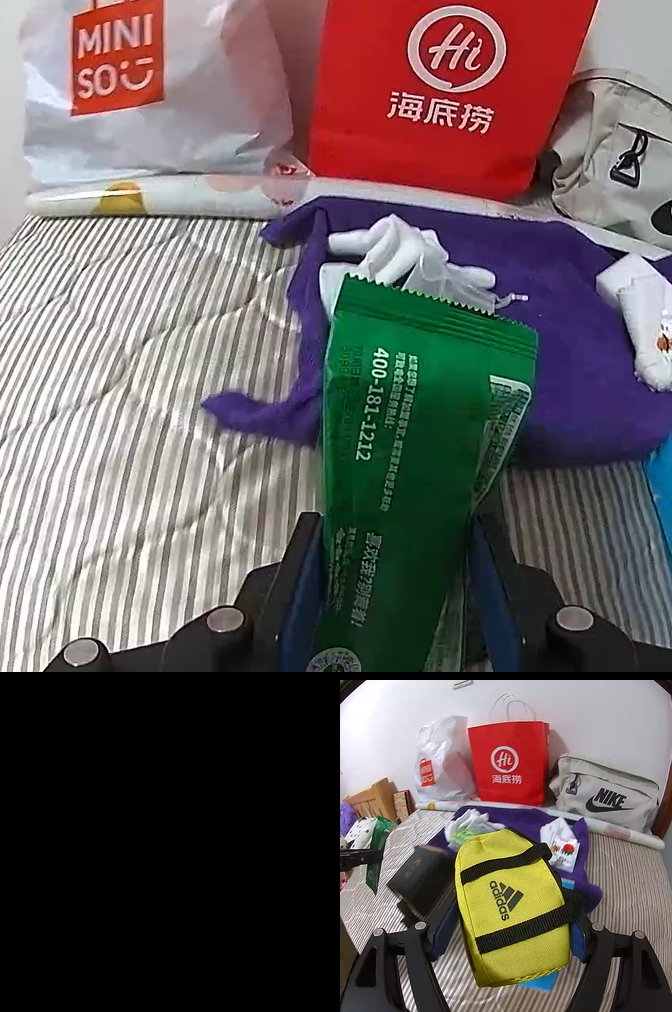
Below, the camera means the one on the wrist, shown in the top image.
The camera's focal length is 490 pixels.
distance from camera to the spot at pixel column 279, row 47 (centimeters) = 40.0
additional distance the beige Nike fabric bag at column 668, row 185 beyond the white Miniso plastic bag at column 152, row 34 (centimeters) = 10.9
the beige Nike fabric bag at column 668, row 185 distance from the white Miniso plastic bag at column 152, row 34 (centimeters) = 49.5
farther object (the grey-and-white striped bed cover at column 72, row 424 | the crumpled white plastic bag at column 406, row 256) = crumpled white plastic bag
